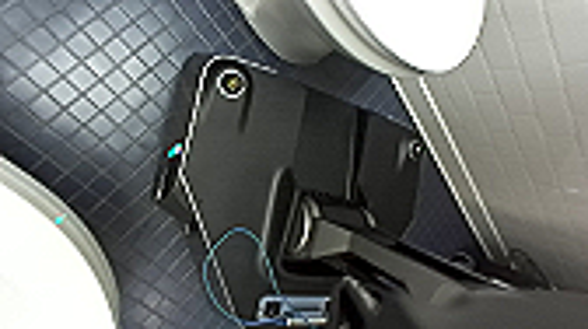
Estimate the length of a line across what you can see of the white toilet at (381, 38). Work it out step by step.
Physical size ≈ 53.0 cm
Endpoints: (260, 38), (474, 38)
Apparent size = 474 - 260 = 214 px
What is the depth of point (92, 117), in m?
0.740
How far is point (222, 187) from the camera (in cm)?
60.1
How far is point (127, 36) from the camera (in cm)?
74.9
